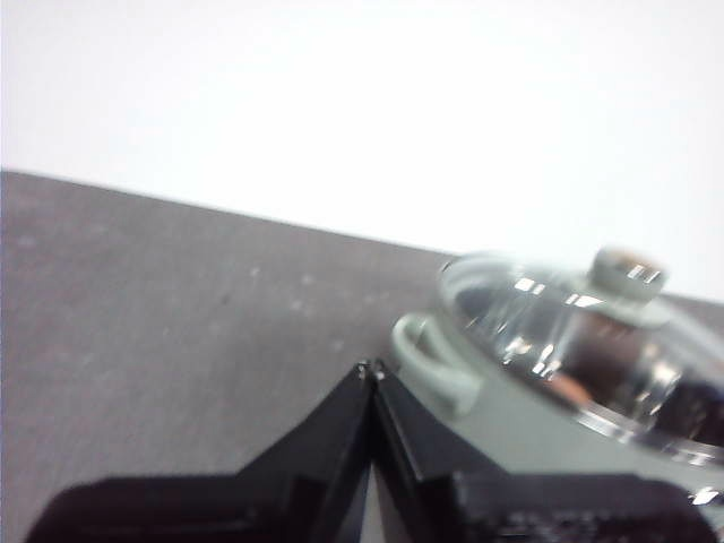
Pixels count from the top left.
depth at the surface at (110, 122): 0.712 m
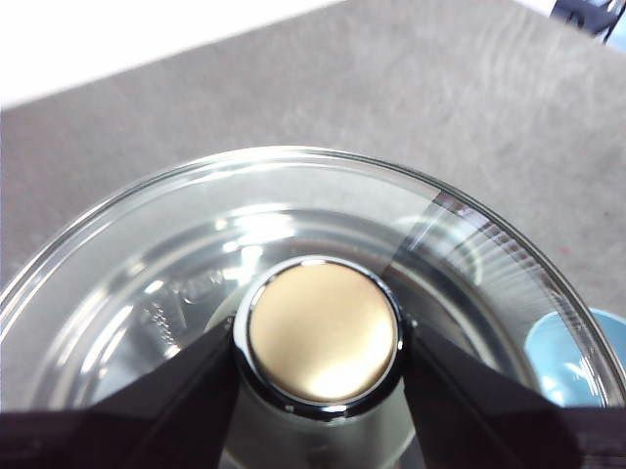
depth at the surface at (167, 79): 0.581 m
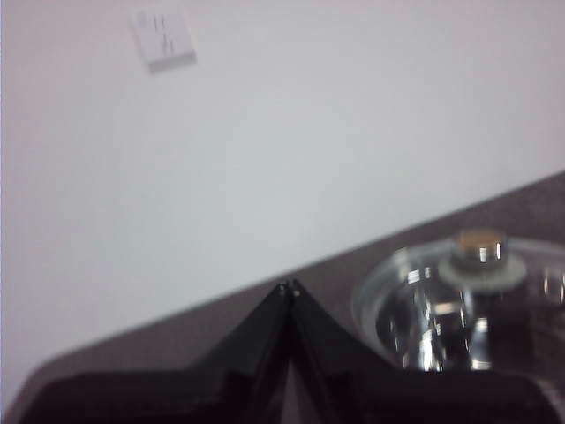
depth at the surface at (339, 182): 0.858 m
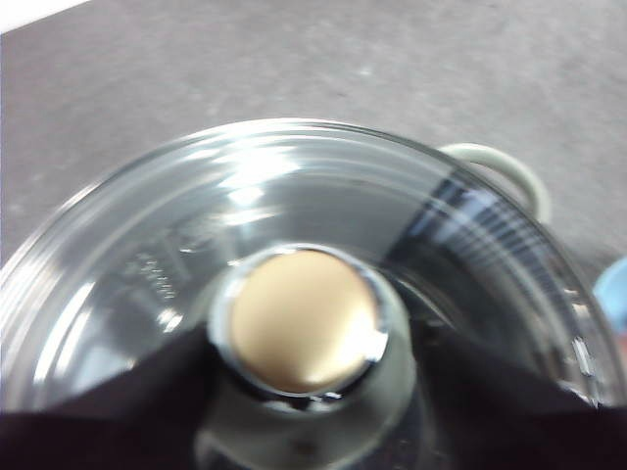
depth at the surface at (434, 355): 0.115 m
